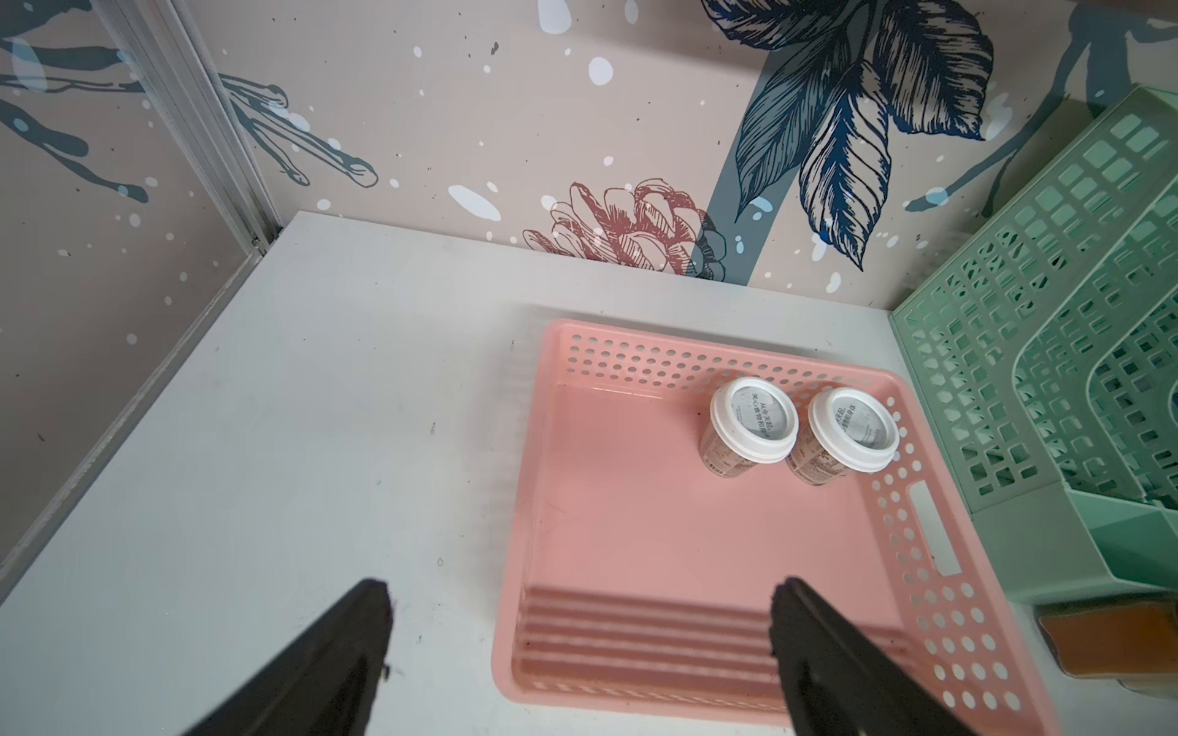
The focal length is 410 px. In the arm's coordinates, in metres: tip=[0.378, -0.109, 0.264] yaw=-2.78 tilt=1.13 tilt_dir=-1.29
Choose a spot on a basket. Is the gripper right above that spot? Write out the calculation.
Basket: pixel (637, 509)
Where the gripper would land: (529, 663)
Gap right in the picture ≈ 0.088 m
Gap up in the picture ≈ 0.105 m
Picture right, in the arm's axes = (cos(yaw), sin(yaw)) = (cos(-2.78), sin(-2.78)) = (-0.935, -0.354)
Picture up, in the arm's axes = (-sin(yaw), cos(yaw)) = (0.354, -0.935)
Move = gap right · picture right + gap up · picture up = 0.088 · (-0.935, -0.354) + 0.105 · (0.354, -0.935) = (-0.045, -0.129) m
New position = tip + move = (0.378, -0.109) + (-0.045, -0.129) = (0.333, -0.238) m
Length of the move = √((-0.045)² + (-0.129)²) = 0.137 m
Lined up (within 0.02 m)? 0.137 ≥ 0.02, so no
